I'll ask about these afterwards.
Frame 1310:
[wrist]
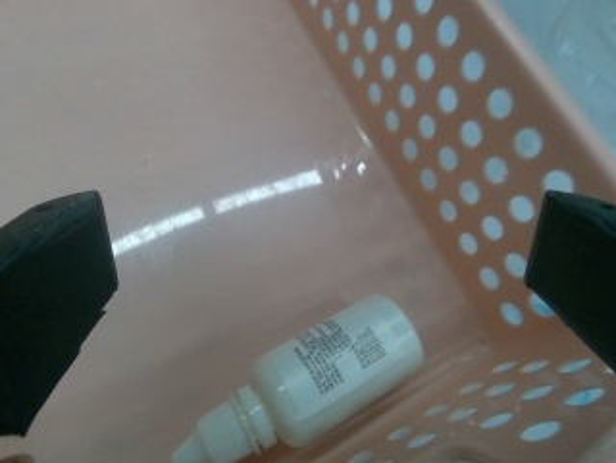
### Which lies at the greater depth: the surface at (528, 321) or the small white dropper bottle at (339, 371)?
the surface at (528, 321)

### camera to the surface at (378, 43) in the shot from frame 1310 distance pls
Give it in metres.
about 0.167 m

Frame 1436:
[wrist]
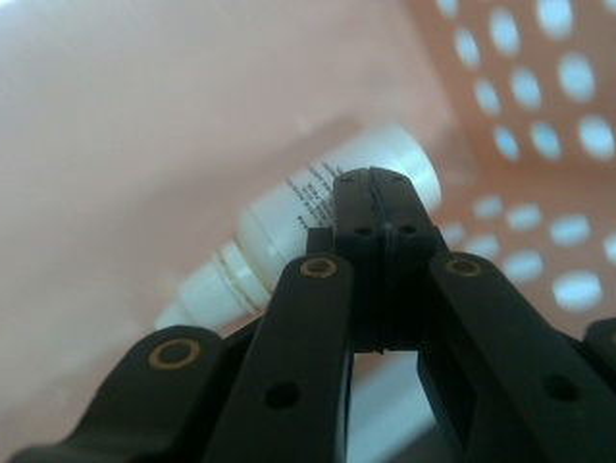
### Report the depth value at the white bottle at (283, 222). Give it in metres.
about 0.101 m

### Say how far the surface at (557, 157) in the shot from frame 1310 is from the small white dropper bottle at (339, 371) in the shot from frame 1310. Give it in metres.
about 0.088 m

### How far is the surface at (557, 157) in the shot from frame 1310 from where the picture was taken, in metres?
about 0.118 m

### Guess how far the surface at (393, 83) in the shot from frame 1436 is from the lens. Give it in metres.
about 0.131 m

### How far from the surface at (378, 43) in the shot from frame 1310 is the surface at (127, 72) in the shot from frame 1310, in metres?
about 0.112 m

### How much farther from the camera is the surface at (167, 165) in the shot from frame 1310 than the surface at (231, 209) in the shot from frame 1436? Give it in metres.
0.045 m

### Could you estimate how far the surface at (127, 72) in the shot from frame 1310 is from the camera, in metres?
about 0.189 m

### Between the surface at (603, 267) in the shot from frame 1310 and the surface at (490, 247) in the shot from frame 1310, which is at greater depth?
the surface at (490, 247) in the shot from frame 1310

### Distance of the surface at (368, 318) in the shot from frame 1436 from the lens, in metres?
about 0.082 m

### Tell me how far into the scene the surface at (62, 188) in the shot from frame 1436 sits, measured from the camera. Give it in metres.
about 0.120 m

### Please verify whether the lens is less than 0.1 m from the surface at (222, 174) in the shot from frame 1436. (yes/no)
no

